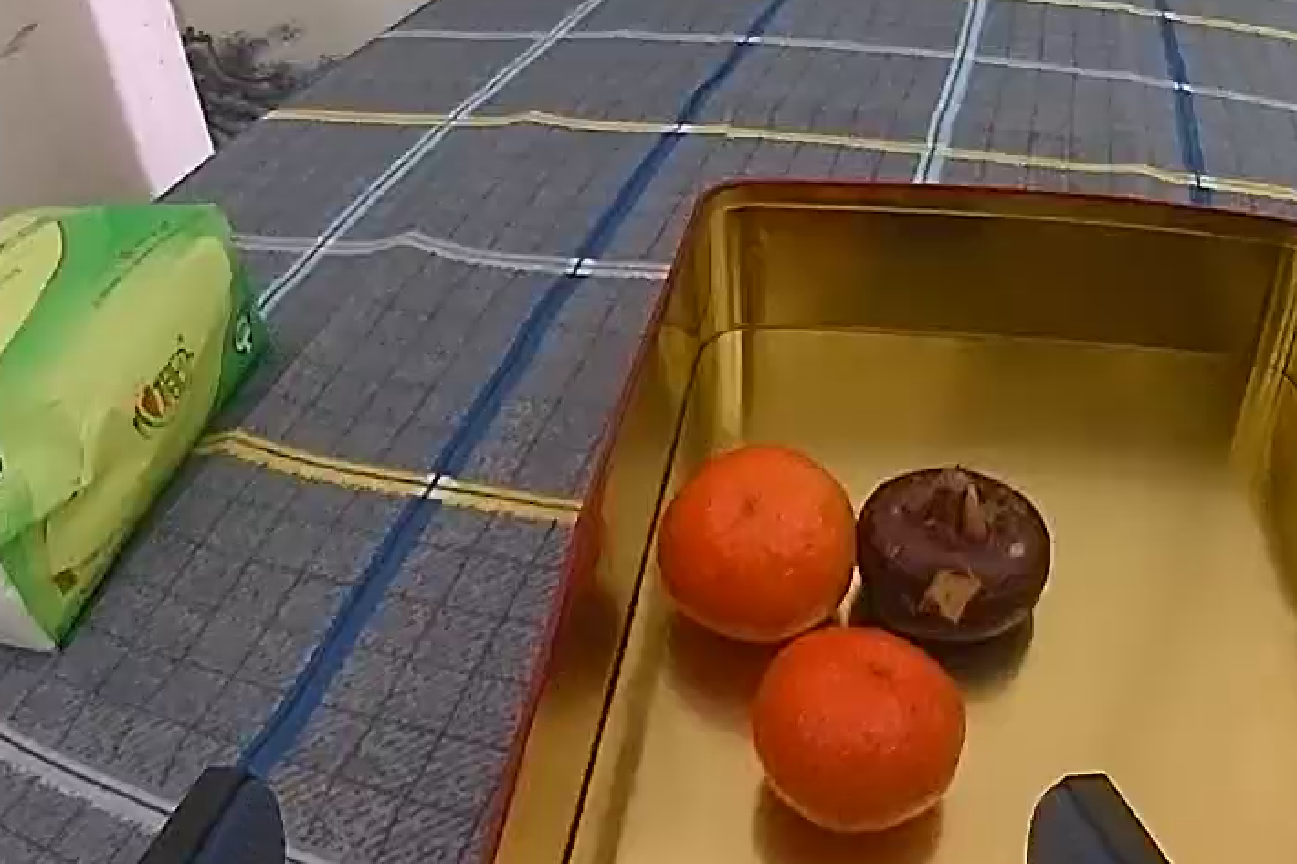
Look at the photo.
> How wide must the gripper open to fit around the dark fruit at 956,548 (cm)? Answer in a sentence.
A grasp on the dark fruit at 956,548 requires a jaw opening of about 4.0 cm.
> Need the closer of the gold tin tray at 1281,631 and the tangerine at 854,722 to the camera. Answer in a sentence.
Measured from the camera, the closer of the gold tin tray at 1281,631 and the tangerine at 854,722 is the tangerine.
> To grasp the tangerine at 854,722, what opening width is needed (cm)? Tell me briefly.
The breadth of the tangerine at 854,722 is about 3.8 cm.
